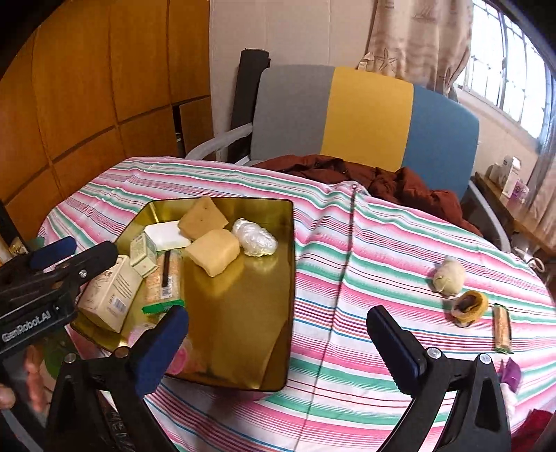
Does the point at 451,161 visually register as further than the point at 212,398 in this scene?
Yes

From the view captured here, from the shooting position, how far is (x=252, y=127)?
0.997m

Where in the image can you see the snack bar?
(502, 329)

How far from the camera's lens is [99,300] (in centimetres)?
18.5

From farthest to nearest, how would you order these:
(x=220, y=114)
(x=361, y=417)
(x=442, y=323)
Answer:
(x=220, y=114)
(x=442, y=323)
(x=361, y=417)

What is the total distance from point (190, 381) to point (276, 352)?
0.102 metres

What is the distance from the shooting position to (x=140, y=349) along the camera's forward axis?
6.5 centimetres

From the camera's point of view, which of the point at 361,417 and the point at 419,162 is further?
the point at 419,162

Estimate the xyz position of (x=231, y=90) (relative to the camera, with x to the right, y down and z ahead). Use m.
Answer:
(-0.308, -1.036, 1.157)

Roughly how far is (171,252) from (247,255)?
4.63 inches

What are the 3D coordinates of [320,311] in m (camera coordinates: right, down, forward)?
(0.054, 0.084, 0.252)

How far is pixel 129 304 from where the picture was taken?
0.235 metres

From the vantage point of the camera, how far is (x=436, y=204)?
0.437 meters

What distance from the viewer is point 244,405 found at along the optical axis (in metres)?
0.170

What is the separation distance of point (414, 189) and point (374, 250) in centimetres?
42.9

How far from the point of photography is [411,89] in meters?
0.614

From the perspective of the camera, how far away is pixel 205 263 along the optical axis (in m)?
0.268

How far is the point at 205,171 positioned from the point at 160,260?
34.6 cm
